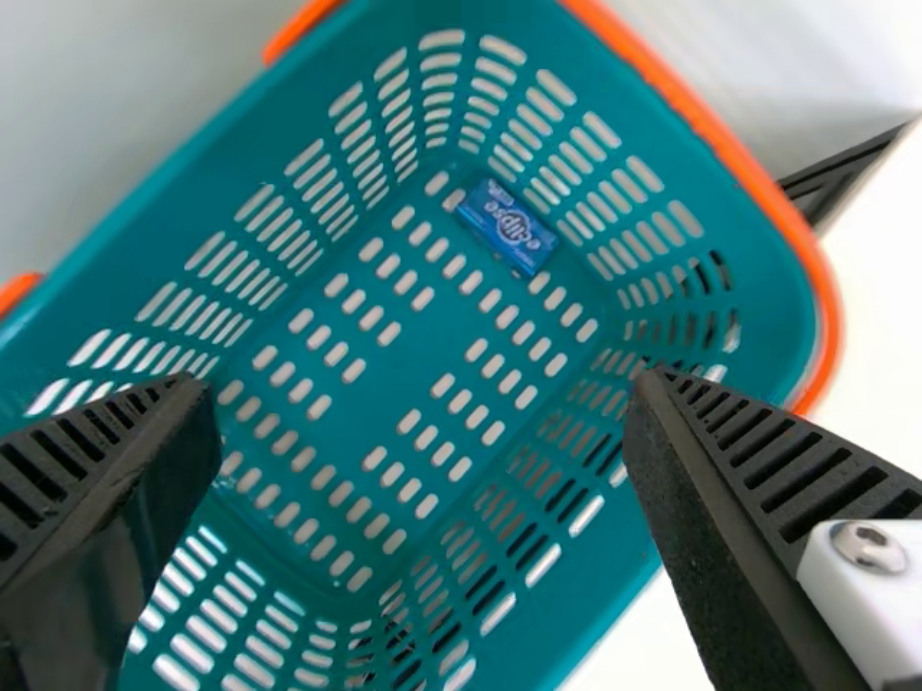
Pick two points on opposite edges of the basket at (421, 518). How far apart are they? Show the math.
Physical size: about 25.4 cm
Edge pixels: (170, 160), (627, 603)
Apparent size = sqrt((627 - 170)^2 + (603 - 160)^2) = 636 px
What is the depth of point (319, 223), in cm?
35.6
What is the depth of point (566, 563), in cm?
27.4
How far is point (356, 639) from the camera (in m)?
0.36
